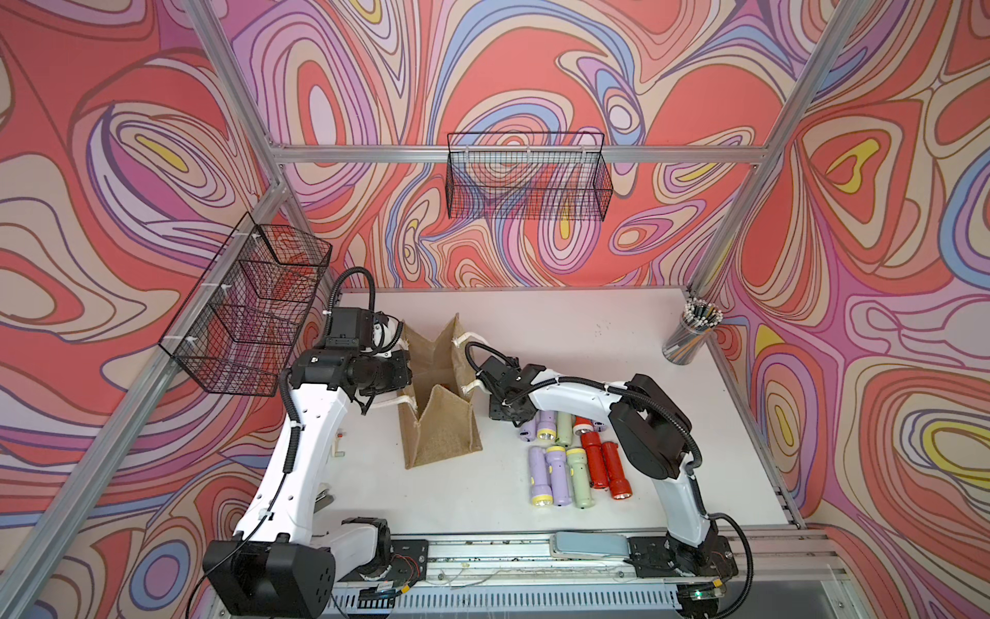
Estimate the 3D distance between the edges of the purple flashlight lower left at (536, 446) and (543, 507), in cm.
12.7
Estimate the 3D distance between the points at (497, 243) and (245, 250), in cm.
63.9
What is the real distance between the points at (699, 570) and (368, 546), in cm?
57.4
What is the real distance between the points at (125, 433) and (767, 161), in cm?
135.4
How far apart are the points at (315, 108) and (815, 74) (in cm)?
105.5
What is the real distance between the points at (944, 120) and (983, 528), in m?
0.590
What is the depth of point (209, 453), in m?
0.735
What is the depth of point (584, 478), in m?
0.828
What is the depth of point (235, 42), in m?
0.745
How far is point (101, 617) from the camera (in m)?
0.530
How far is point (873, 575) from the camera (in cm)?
68.2
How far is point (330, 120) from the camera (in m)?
0.863
